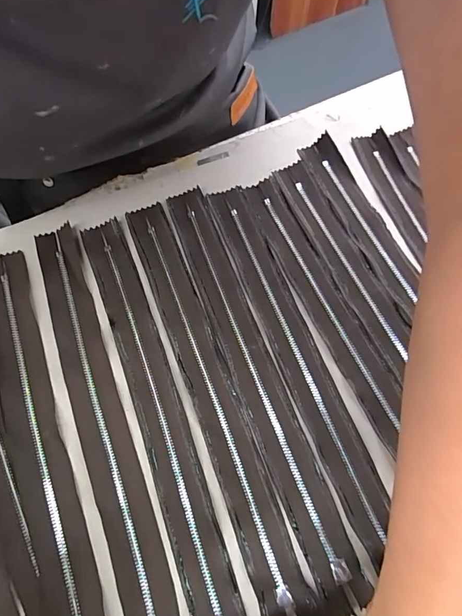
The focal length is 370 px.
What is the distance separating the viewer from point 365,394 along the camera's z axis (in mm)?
266

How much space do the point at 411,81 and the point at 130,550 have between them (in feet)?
0.948

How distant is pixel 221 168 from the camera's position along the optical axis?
1.106 feet

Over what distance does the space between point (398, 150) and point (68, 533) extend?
398 millimetres

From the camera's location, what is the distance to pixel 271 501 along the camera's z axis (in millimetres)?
233

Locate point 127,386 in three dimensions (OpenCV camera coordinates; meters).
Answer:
(-0.074, 0.057, 0.259)

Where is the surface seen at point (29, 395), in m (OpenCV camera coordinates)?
(-0.140, 0.062, 0.250)

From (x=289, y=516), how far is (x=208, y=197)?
0.251 metres

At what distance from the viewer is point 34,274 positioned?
0.938 ft

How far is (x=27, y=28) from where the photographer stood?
0.546ft

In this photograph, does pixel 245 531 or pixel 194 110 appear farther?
pixel 194 110

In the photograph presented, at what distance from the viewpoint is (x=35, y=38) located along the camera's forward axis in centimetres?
17.3

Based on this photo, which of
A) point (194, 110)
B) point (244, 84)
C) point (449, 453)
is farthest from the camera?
point (244, 84)

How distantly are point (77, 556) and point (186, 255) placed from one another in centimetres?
22.1

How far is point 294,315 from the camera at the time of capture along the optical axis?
28.8 cm

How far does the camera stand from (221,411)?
25.5 cm

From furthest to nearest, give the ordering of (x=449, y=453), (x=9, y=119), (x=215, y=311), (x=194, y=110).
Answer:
(x=194, y=110) > (x=215, y=311) > (x=9, y=119) > (x=449, y=453)

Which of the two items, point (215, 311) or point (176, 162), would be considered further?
point (176, 162)

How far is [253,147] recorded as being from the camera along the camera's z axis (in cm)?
35.0

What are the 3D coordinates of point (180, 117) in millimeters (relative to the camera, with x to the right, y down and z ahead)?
(-42, -153, 316)

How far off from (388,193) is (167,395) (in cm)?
25.3

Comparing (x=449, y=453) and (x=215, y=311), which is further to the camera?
(x=215, y=311)

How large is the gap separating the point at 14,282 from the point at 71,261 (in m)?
0.044
